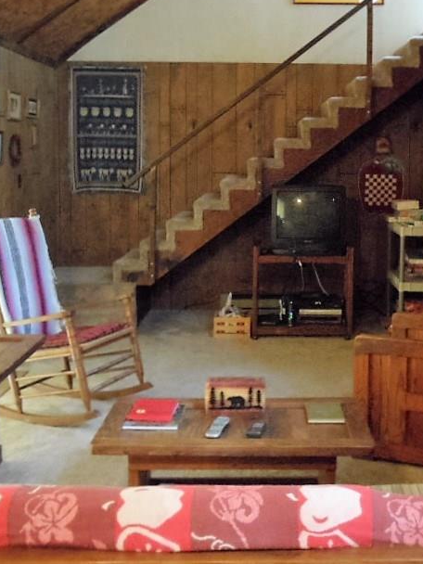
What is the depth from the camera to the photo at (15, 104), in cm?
598.4
